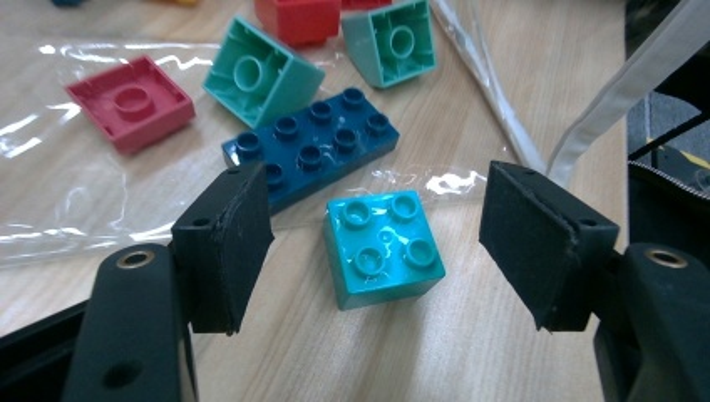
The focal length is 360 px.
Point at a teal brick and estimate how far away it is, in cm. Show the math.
Pixel: (385, 32)
Edge pixels: (348, 56), (431, 35)
Size in pixels = sqrt((431 - 348)**2 + (56 - 35)**2) = 86 px
Actual size ~ 4.0 cm
Distance = focal length * actual size / size in pixels = 360 * 4.0 / 86 = 16.7 cm
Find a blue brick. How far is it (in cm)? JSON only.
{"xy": [322, 141], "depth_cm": 14.1}
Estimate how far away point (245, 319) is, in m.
0.114
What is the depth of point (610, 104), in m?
0.120
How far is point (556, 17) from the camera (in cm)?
24.2
